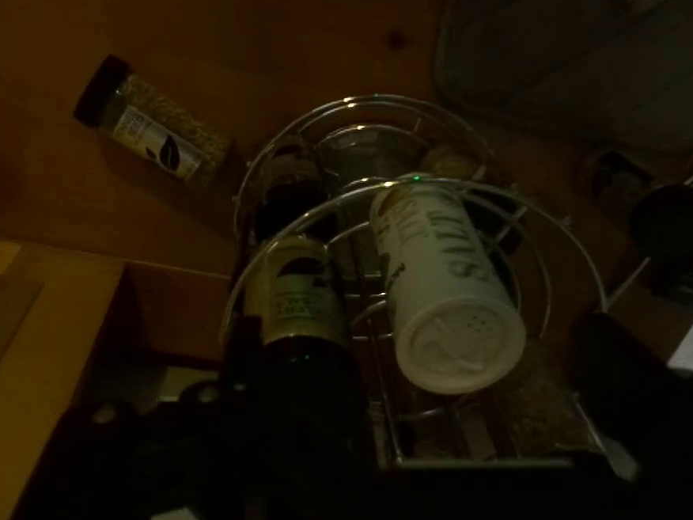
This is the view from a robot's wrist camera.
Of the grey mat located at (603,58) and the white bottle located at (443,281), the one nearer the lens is the white bottle.
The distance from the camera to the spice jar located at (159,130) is 33.7 cm.
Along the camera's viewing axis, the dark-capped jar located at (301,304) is 20.9 cm out.
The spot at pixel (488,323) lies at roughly 18.1 cm from the camera.
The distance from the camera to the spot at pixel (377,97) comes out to 36.8 cm.
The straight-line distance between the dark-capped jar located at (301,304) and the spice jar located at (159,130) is 18.4 cm.
